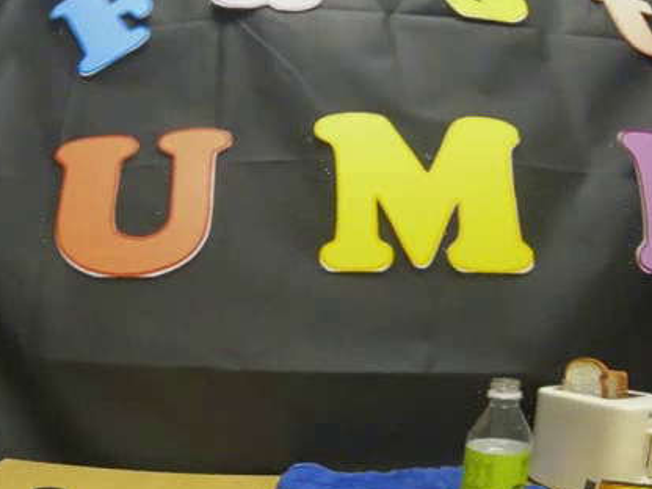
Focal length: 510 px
distance the point at x=28, y=474 and the point at x=30, y=295
Use cm.
Answer:
34.1cm
is the point at x=629, y=226 further away than 30cm from cam
Return a boolean.
Answer:
true
Along the viewing direction, how far away is the point at x=30, y=295 (cm)?
Answer:
72.8cm
How far is it from the point at x=597, y=367 over to the point at x=177, y=387 (cm)?
Answer:
60.2cm
